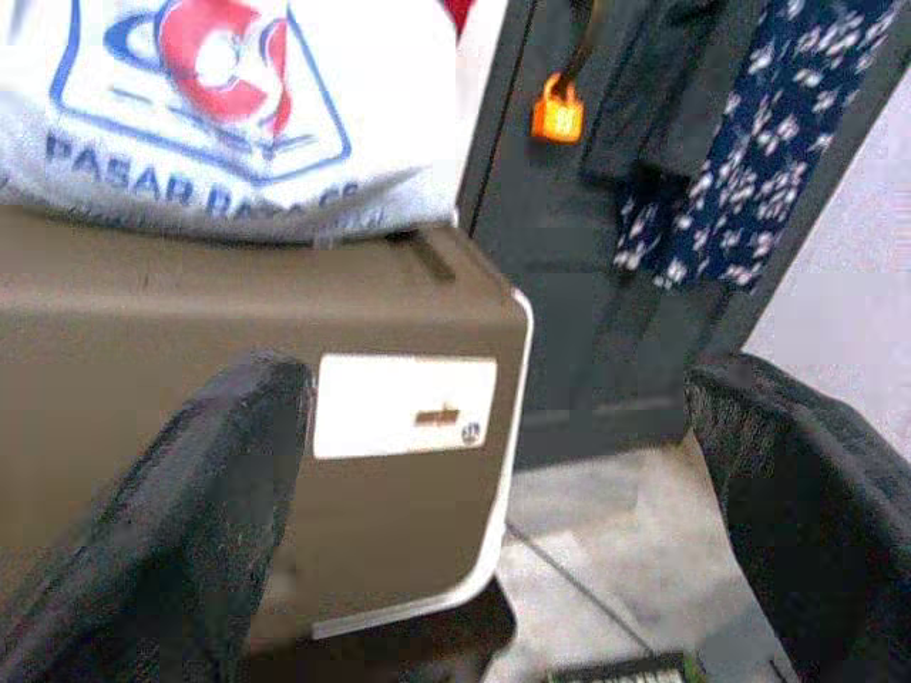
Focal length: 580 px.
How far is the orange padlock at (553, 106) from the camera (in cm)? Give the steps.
Physical size ≈ 6.3 cm
Opposite edges: (536, 104), (582, 111)
Apparent size = sqrt((582 - 536)^2 + (111 - 104)^2) = 47 px
Depth = focal length * physical size / apparent size = 580 * 6.3 / 47 = 77.7 cm
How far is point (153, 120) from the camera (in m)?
0.294
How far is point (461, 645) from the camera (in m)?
0.460
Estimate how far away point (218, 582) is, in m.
0.065
